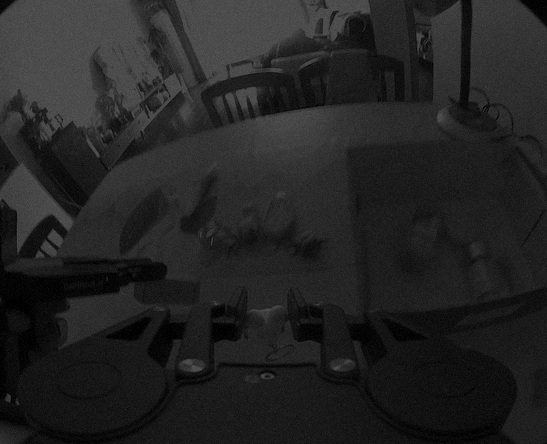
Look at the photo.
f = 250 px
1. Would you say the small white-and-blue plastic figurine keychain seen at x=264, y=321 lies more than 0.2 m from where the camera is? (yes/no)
No
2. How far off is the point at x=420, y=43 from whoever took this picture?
~2.208 m
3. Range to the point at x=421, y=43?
~2.205 m
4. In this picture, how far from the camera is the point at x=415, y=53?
~1.417 m
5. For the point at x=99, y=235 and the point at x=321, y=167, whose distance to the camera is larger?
The point at x=99, y=235
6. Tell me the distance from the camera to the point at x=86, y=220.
~0.609 m
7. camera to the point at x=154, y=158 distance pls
~0.690 m
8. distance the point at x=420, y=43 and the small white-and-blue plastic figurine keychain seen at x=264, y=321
~3.873 m
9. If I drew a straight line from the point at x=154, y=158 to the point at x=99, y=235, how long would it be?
~0.289 m
